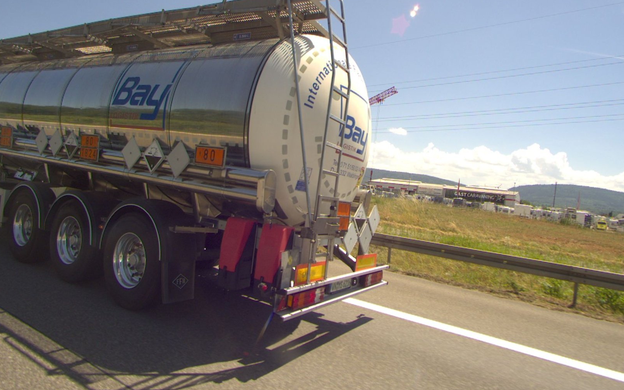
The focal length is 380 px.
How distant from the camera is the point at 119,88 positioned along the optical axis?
186 inches

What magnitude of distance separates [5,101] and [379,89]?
656cm

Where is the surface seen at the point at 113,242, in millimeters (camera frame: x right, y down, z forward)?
(-2370, 551, 4603)

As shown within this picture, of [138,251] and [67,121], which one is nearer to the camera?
[138,251]

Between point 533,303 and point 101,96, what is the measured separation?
8.08 meters

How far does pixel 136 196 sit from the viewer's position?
5.04m

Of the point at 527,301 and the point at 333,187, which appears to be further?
the point at 527,301

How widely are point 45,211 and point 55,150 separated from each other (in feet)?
2.74

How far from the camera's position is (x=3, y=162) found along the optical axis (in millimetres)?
8298

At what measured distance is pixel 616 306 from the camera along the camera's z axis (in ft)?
27.1

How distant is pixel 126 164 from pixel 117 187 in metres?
1.65

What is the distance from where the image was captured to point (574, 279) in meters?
7.50

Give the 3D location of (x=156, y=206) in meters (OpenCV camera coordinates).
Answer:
(-2.14, 0.15, 5.31)

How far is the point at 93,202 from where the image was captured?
4.86 metres

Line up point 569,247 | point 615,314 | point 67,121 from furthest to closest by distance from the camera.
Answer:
1. point 569,247
2. point 615,314
3. point 67,121

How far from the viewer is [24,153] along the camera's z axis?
5.89 meters

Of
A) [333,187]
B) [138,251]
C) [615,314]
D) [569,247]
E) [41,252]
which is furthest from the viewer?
[569,247]

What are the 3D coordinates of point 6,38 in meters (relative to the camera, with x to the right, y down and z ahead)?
(-5.66, -2.78, 7.19)

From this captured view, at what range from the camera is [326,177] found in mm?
3213

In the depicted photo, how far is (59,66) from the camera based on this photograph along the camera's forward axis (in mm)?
7141

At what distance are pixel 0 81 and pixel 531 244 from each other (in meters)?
16.7

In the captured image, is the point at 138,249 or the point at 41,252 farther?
the point at 41,252

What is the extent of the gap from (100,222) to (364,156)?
3.31 m
